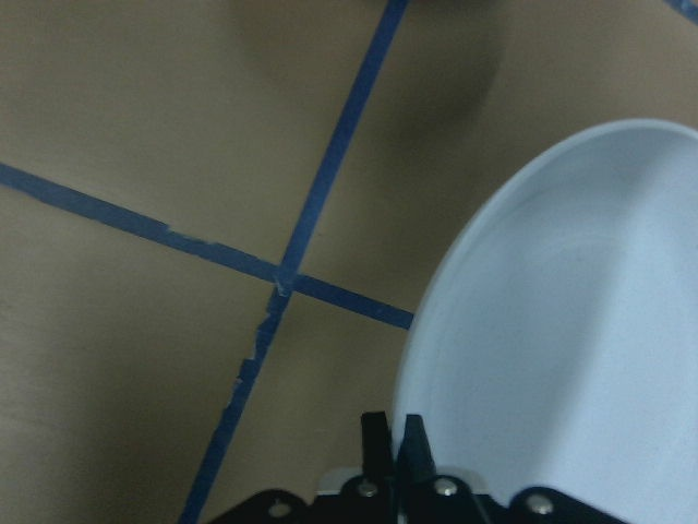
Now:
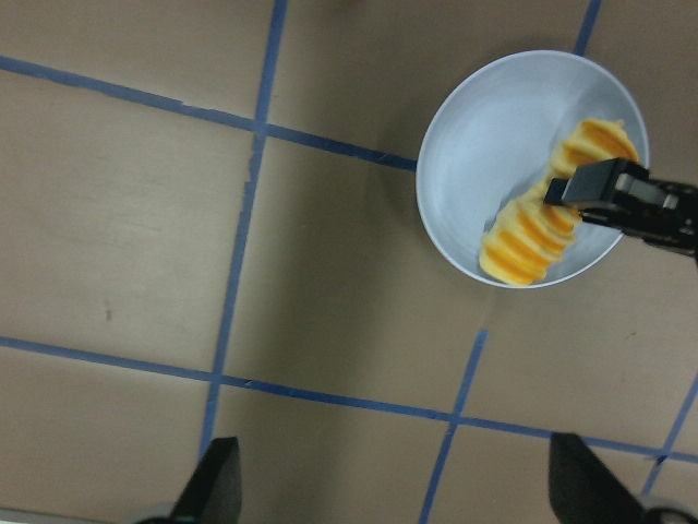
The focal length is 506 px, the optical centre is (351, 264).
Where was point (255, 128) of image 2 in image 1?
[278, 278]
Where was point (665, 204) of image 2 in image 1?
moved
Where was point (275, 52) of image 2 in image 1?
[326, 175]
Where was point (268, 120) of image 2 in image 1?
[301, 268]
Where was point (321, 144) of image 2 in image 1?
[369, 311]
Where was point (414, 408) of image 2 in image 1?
out of view
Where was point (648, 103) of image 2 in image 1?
out of view
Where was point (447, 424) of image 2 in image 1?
out of view
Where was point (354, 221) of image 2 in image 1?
hidden
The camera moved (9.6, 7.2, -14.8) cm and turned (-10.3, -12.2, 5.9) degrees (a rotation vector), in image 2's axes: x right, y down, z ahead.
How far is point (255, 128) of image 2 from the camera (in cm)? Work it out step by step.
Same point in image 1: (278, 278)
Lens distortion: small
Without the rotation = (278, 278) rotated by (10.3, 12.2, -5.9) degrees = (383, 188)
Parallax in x = 383 - 255 = 128 px
Pixels from centre = 383 - 351 = 32 px
Depth = (focal length * move right - pixels from centre * move ahead) / parallax = (506 * 9.6 - 32 * (-14.8)) / 128 = (4857.6 - (-473.6)) / 128 = 5331.2 / 128 = 41.6 cm
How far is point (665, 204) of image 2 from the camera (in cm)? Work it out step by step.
Same point in image 1: it moved, so can't triangulate
Estimated depth ~ 28.4 cm
